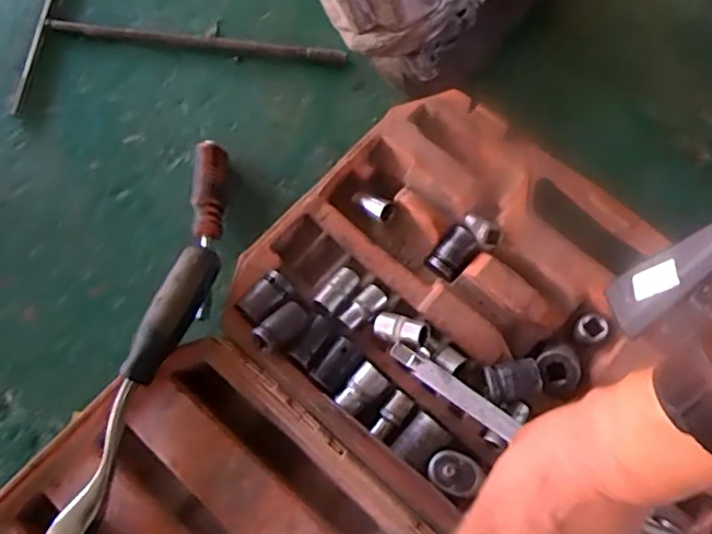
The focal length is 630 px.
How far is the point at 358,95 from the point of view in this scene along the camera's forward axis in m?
0.60

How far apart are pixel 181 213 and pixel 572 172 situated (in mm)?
340

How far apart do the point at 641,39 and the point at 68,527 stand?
2.130 feet

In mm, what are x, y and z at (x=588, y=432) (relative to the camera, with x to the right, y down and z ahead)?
(121, 86, 321)

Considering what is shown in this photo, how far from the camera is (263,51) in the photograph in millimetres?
613

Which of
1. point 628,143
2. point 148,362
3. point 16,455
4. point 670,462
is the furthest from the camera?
point 628,143

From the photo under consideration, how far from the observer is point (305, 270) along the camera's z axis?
0.51 metres

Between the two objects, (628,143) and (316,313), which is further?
(628,143)

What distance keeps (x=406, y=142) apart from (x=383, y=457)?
0.25 m

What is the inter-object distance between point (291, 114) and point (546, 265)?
10.77 inches

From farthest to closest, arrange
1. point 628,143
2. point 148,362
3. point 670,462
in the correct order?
point 628,143 → point 148,362 → point 670,462

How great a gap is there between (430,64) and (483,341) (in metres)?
0.23

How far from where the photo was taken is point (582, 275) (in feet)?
1.60

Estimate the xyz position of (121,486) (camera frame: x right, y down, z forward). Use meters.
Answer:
(-0.167, 0.157, 0.459)

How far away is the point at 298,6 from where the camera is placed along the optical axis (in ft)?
2.15

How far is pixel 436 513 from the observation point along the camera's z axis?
17.45 inches

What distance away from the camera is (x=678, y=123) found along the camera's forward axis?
1.931 ft

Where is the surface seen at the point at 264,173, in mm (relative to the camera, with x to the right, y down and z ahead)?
(-83, -84, 573)

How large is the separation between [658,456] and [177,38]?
0.55 m

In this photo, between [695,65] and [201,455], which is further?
[695,65]

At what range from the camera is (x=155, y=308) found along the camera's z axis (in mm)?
460

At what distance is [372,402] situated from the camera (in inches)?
18.54

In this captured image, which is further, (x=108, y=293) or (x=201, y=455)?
(x=108, y=293)
